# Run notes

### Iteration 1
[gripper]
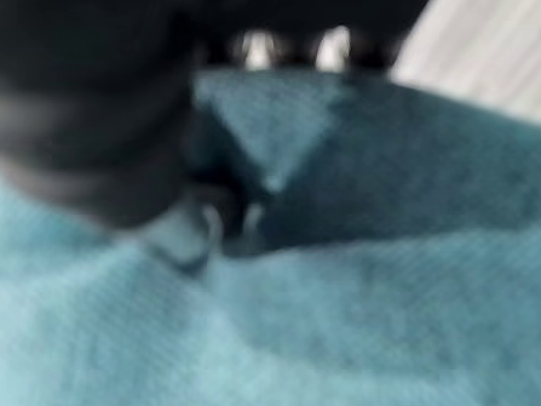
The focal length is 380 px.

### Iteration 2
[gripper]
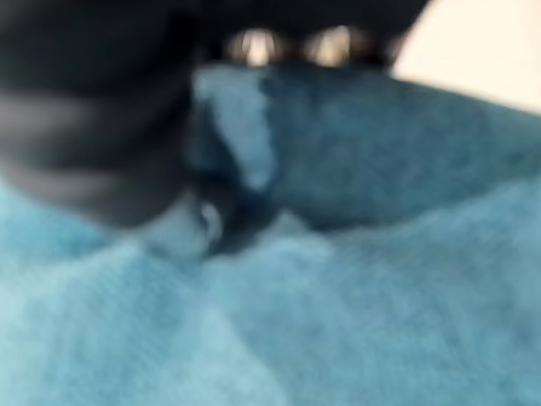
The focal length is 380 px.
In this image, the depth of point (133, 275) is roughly 8 centimetres.
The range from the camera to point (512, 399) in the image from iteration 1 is 7 centimetres.
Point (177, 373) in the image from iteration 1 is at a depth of 8 centimetres.
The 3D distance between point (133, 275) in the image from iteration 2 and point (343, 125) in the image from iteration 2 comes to 6 centimetres.
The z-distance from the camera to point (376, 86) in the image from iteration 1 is 9 centimetres.
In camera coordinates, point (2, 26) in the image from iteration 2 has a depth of 4 centimetres.
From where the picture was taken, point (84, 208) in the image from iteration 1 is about 6 centimetres away.
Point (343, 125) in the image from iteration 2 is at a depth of 9 centimetres.
